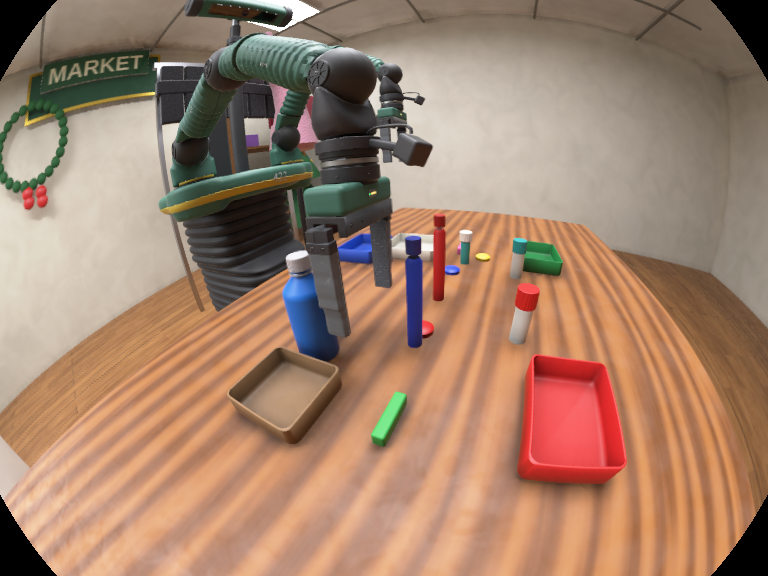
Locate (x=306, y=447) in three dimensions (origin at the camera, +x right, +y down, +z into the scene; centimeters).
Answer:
(-7.5, 15.5, 21.6)

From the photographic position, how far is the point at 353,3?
6.296 ft

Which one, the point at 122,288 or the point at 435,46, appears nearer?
the point at 122,288

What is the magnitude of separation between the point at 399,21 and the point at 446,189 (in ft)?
9.37

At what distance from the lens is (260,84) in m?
1.94

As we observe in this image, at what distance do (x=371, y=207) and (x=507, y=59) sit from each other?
400.7cm

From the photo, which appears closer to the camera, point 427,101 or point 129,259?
point 129,259

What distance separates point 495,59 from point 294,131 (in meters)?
3.52

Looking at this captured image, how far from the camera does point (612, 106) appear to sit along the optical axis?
1.95m

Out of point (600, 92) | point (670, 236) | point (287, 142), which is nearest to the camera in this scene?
point (287, 142)

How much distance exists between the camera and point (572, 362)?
23.9cm

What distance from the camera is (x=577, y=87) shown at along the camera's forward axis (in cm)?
207.8

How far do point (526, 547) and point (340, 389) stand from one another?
0.826ft

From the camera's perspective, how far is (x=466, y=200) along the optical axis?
3.56 meters

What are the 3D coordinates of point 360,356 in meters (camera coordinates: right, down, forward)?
(-0.031, 0.090, 0.336)

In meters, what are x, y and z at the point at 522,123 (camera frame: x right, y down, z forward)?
(1.859, -2.208, 2.703)

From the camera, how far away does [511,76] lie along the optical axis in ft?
7.96

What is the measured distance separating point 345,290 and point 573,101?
156.54 inches

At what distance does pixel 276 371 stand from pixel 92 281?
138.13 inches

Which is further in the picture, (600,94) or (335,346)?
(600,94)

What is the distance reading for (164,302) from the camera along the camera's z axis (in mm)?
2269

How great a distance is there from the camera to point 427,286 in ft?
1.64

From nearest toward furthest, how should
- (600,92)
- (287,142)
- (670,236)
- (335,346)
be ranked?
(335,346), (287,142), (600,92), (670,236)
